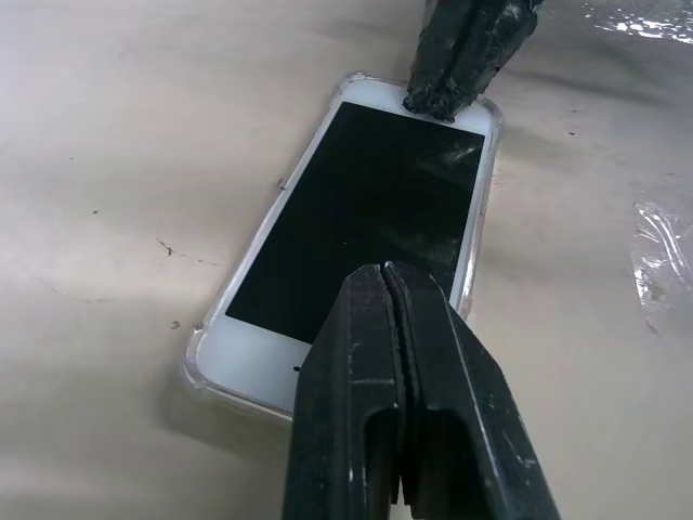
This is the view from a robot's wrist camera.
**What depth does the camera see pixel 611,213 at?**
128 millimetres

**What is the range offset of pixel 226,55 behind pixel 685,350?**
56 millimetres

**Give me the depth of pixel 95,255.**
112 millimetres

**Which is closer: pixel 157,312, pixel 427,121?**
Pixel 157,312

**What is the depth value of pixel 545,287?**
113 millimetres

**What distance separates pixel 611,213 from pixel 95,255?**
148 millimetres

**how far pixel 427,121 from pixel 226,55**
81 millimetres

